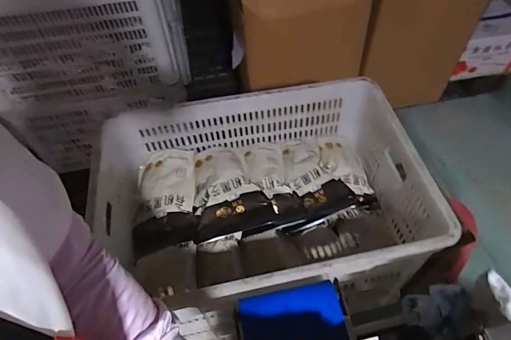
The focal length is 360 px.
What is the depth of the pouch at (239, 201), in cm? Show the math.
Endpoints: (213, 148), (213, 240)
Actual size ~ 20.7 cm
Apparent size = 240 - 148 = 92 px
Distance = focal length * actual size / apparent size = 360 * 20.7 / 92 = 81.0 cm
